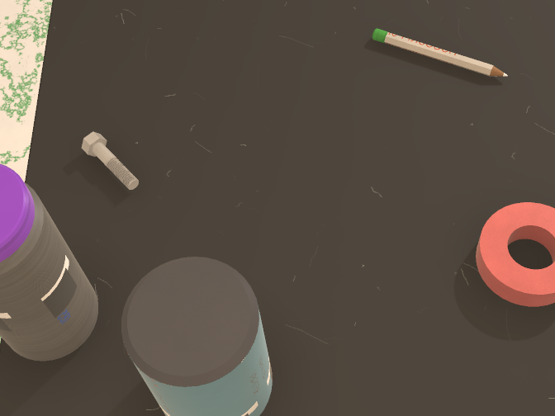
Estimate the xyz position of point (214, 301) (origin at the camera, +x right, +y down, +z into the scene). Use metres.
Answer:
(-0.034, 0.050, 0.454)

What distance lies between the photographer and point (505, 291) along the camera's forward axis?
0.55m

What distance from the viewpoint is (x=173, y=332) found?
17.57 inches

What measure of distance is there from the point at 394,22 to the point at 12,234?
37.4cm

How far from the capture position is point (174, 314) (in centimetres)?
45.1

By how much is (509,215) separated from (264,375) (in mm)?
199

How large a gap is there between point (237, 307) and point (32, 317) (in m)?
0.13

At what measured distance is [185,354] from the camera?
0.44 meters

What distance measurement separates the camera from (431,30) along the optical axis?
0.68 meters

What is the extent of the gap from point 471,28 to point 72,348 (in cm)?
38.8

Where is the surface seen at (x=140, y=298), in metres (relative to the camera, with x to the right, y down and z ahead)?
(-0.073, 0.049, 0.457)

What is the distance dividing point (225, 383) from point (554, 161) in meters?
0.30

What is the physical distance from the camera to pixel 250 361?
1.491 feet

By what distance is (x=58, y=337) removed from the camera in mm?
531

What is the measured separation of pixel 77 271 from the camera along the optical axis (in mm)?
525

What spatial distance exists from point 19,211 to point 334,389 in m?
0.23

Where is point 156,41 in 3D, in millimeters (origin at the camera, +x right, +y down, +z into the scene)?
(-98, -135, 692)

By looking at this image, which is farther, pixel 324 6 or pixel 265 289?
pixel 324 6

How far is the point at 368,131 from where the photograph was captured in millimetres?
635

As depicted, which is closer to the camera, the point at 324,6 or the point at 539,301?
the point at 539,301
